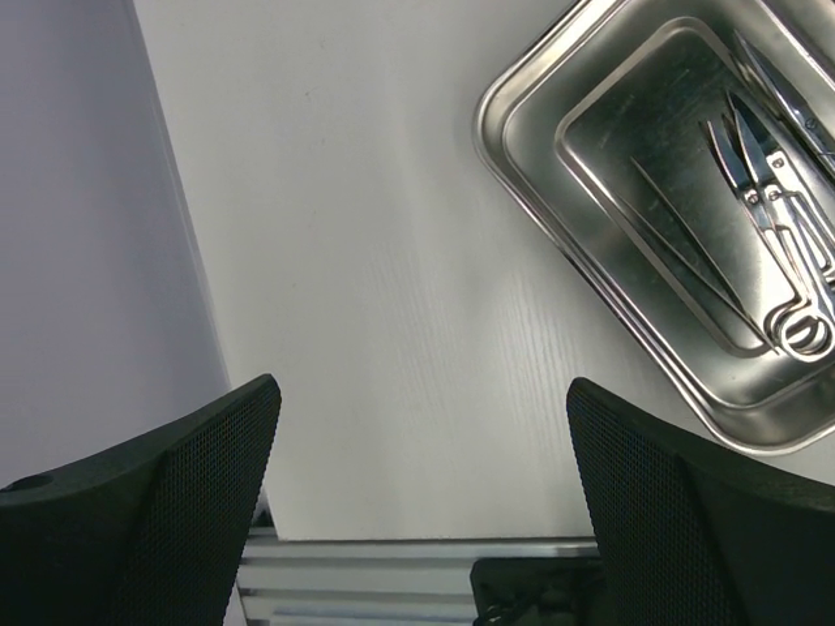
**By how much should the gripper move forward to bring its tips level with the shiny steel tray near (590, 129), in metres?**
about 0.184 m

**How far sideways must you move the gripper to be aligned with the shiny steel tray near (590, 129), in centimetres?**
right: 9.2 cm

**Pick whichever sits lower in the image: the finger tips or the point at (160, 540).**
the point at (160, 540)

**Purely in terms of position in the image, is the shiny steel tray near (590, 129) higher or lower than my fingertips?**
higher

